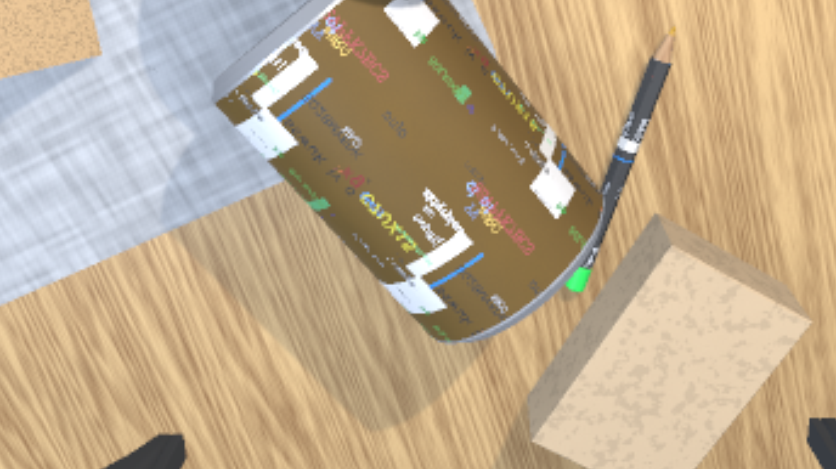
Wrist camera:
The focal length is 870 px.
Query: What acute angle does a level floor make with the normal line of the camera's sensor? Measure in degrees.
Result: 65
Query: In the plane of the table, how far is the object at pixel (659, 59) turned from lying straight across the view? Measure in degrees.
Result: 74
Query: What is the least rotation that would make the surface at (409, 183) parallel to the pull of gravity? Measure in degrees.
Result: 88
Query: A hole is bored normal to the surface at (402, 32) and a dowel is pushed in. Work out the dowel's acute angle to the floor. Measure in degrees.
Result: 47
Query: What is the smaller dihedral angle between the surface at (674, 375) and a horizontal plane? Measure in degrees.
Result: 0
